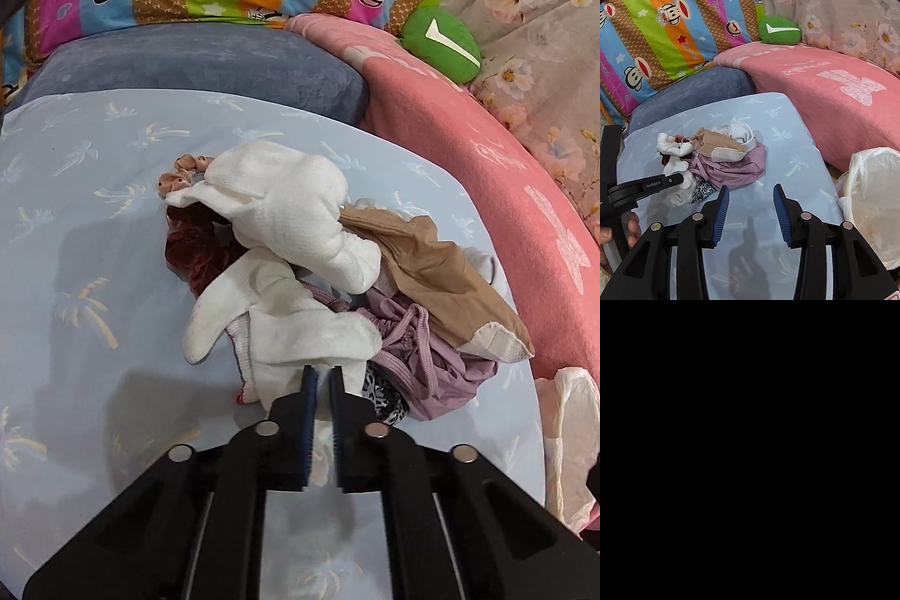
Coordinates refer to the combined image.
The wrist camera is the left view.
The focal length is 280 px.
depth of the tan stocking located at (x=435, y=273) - 5 inches
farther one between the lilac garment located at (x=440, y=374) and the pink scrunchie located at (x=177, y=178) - the pink scrunchie
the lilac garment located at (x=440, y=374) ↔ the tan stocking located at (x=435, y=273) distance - 2 inches
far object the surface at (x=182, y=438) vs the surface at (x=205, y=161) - the surface at (x=205, y=161)
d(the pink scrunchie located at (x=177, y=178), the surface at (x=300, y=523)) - 9 inches
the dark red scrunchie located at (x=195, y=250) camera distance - 6 inches
